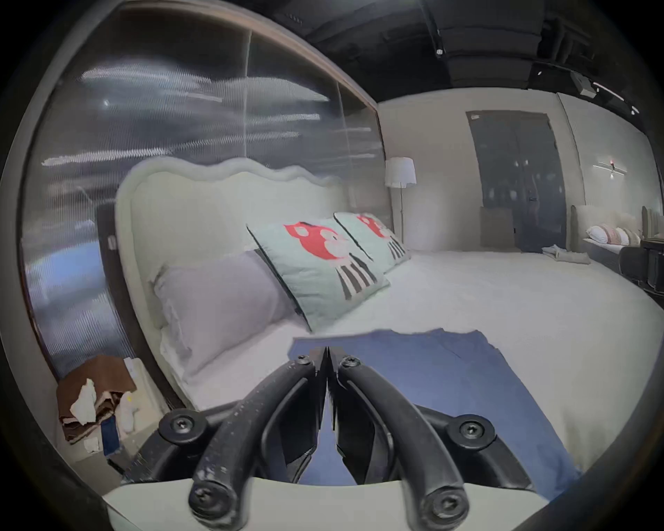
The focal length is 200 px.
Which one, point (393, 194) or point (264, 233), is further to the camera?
point (393, 194)

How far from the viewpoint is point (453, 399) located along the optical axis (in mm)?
223

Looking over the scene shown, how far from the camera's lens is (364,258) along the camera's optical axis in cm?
71.3

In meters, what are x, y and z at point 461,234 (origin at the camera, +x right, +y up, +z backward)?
(1.825, 0.437, -2.389)

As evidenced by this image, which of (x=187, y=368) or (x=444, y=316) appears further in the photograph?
(x=444, y=316)

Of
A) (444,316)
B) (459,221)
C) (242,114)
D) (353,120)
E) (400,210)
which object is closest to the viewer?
(444,316)

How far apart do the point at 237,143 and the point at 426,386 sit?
1174mm

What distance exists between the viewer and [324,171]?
4.617 ft

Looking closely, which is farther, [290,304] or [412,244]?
[412,244]

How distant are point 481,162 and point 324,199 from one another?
242.5cm

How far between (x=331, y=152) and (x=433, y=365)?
1.698 m

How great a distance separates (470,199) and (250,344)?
9.769 feet

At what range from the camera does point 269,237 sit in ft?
1.945

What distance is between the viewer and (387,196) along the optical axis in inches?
104.87

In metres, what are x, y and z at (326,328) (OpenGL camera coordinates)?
(-0.016, -0.167, -0.503)

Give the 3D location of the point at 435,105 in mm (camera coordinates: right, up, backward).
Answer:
(1551, 2399, -2054)

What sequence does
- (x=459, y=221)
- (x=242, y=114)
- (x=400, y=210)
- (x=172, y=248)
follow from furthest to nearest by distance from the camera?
(x=400, y=210) → (x=459, y=221) → (x=242, y=114) → (x=172, y=248)

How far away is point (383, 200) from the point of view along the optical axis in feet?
8.291

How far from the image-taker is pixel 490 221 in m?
1.516

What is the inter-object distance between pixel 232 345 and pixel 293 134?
1.313 m

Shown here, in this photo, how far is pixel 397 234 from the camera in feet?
9.436

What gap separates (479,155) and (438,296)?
2.729 m

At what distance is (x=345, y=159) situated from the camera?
1.740 metres
